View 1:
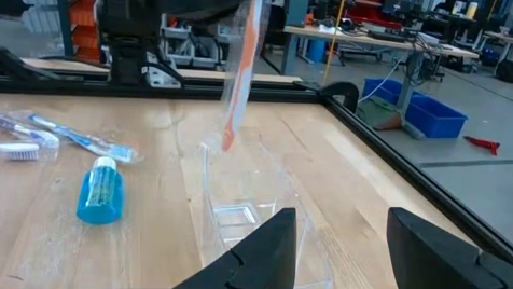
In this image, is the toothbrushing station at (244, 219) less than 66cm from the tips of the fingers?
Yes.
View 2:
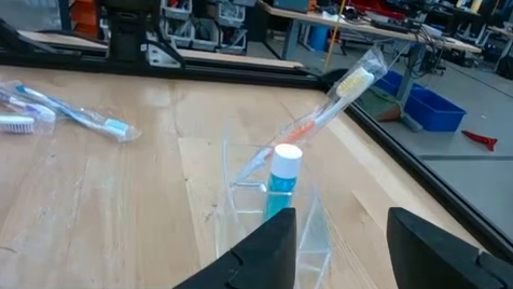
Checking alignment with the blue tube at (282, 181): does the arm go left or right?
left
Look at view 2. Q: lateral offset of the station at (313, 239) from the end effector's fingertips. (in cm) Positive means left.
0.6
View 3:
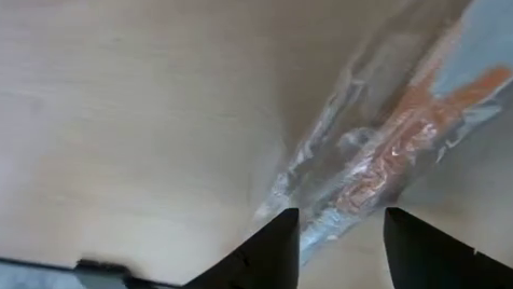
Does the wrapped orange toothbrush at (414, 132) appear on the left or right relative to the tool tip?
right
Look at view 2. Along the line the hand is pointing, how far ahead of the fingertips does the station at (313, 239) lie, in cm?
19.3
